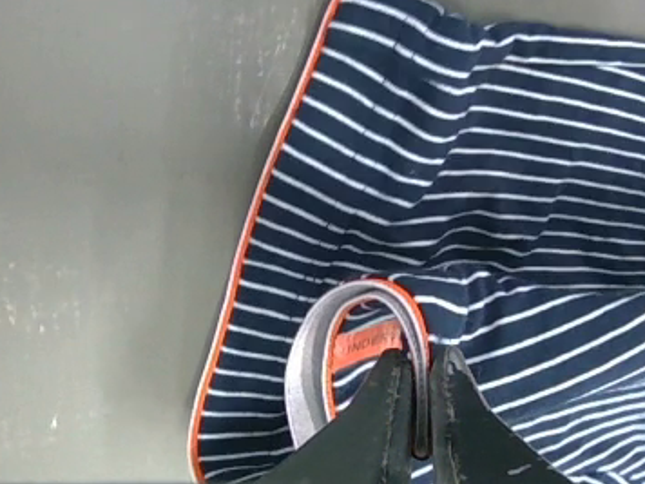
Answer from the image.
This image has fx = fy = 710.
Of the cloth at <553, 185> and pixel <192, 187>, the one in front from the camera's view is pixel <192, 187>.
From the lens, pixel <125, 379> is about 19.1 cm away.
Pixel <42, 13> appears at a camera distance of 15.1 cm.
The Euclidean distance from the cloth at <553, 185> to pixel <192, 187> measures 11.7 cm.
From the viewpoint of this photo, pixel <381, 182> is 19.7 cm away.
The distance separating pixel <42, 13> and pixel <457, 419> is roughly 11.5 cm.
